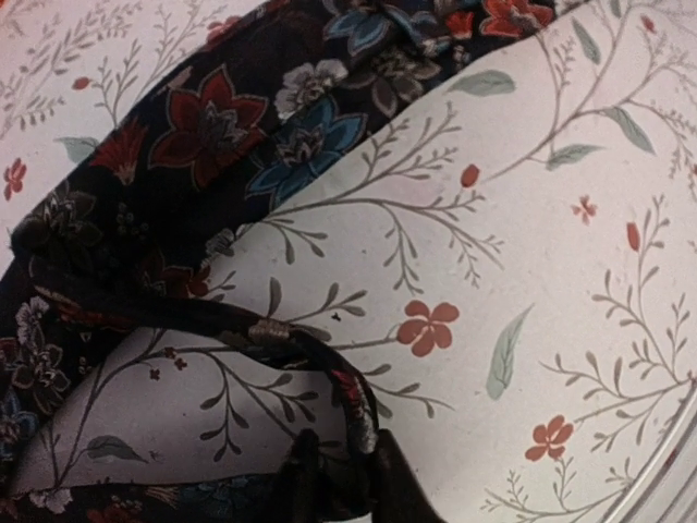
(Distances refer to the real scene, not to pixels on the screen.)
The distance separating the spot at (346, 259) and the spot at (166, 57) is roughly 99 mm.
From the lens, the spot at (346, 259) is about 108 mm away.
In camera coordinates, the spot at (166, 57) has a depth of 112 mm.
In the real scene, the spot at (489, 234) and the spot at (619, 130) are separated by 76 mm, point to point.
The distance between the camera and the spot at (619, 130) comes out to 112 mm.
The Euclidean distance from the spot at (108, 290) to the spot at (438, 142) measures 113 mm.
